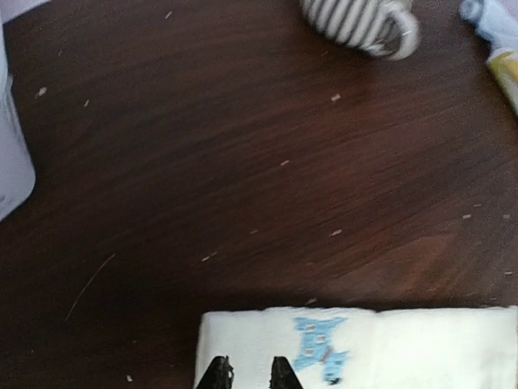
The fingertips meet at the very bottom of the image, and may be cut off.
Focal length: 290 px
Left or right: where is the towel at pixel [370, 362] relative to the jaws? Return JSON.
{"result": "right"}
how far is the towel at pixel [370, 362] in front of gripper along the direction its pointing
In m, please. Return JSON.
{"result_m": 0.042}
